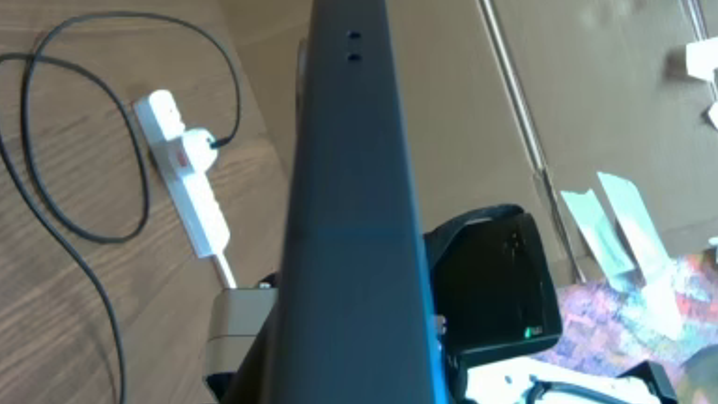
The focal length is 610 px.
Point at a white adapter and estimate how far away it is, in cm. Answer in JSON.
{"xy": [184, 152], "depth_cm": 69.4}
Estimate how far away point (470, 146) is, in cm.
107.1
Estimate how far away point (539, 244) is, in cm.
26.1
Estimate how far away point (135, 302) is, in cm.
59.7
